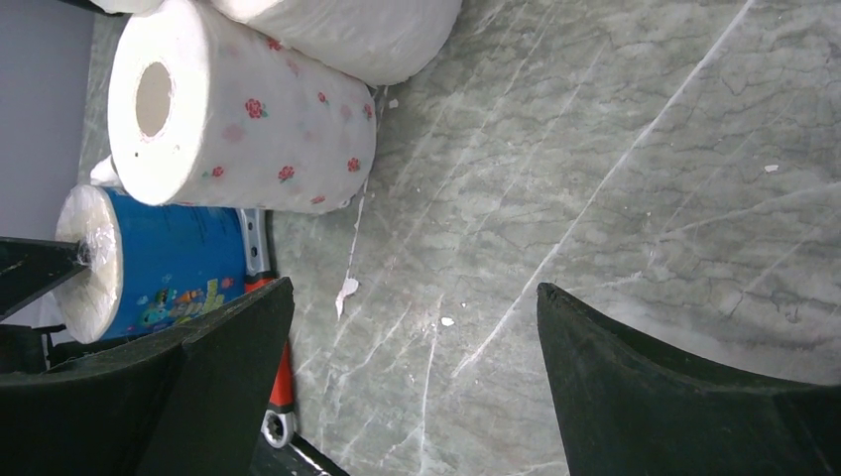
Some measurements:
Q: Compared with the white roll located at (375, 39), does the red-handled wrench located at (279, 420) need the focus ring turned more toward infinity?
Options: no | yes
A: yes
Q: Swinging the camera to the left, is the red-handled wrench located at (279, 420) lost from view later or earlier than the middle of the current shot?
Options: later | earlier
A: later
